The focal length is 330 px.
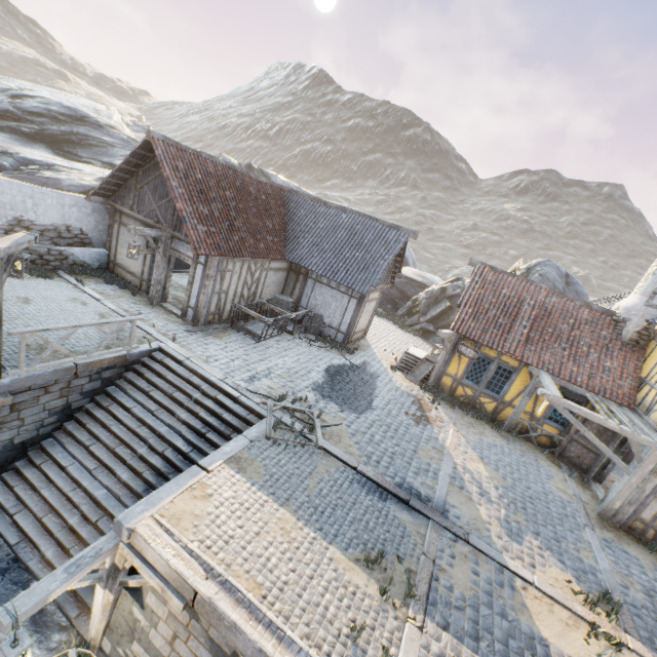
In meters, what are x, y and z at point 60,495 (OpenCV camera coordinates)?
(-6.42, 3.99, 7.85)

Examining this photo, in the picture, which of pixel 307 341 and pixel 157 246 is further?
pixel 307 341

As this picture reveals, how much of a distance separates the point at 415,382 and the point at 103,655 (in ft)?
40.6

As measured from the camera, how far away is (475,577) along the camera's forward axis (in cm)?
662

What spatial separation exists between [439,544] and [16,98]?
3293cm

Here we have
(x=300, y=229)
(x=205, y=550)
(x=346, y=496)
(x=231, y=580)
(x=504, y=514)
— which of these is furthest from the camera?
(x=300, y=229)

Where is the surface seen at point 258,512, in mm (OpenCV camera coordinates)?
(-1357, 3556, 6340)

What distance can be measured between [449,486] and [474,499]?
0.71m

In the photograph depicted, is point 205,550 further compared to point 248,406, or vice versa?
point 248,406

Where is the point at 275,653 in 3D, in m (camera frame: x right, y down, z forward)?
(-0.71, 4.37, 4.41)

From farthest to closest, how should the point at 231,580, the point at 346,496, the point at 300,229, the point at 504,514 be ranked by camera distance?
the point at 300,229, the point at 504,514, the point at 346,496, the point at 231,580

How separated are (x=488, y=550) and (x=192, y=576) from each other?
243 inches

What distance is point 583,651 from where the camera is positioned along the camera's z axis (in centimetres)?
597

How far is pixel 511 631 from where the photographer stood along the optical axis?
585cm

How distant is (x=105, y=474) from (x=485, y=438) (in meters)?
12.1

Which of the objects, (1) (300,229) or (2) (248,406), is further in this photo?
(1) (300,229)

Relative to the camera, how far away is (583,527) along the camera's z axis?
368 inches

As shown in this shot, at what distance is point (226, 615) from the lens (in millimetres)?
4617

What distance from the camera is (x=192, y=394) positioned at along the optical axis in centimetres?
942

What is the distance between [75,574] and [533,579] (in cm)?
857

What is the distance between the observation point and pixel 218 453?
732cm

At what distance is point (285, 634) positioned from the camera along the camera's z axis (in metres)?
4.64

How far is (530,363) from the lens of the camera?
40.9 ft
